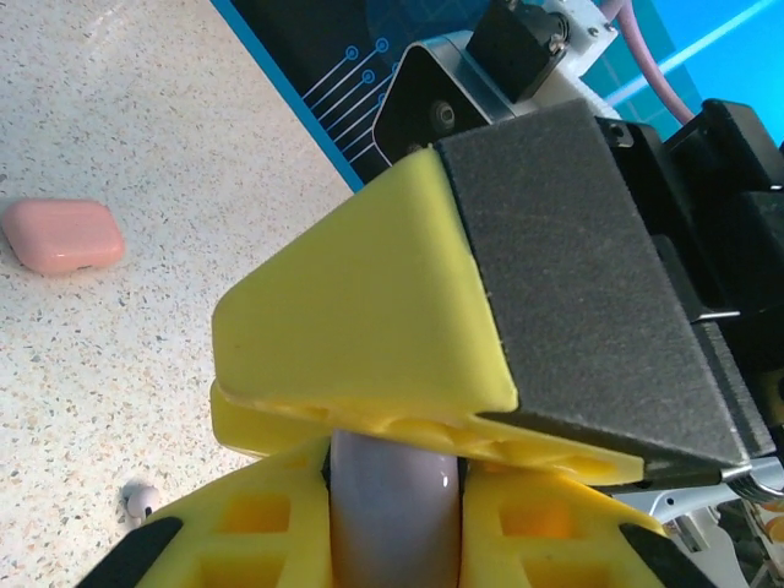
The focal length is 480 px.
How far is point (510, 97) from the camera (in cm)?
13.4
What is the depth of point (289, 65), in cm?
66.3
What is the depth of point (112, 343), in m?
0.28
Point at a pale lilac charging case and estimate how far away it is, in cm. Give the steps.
Position in the image: (395, 516)
Opposite edges: (331, 509), (459, 509)
Apparent span = 459 − 331 = 128 px
Actual span ≈ 1.9 cm
Distance from the camera = focal length × actual span / apparent span = 480 × 1.9 / 128 = 7.1 cm
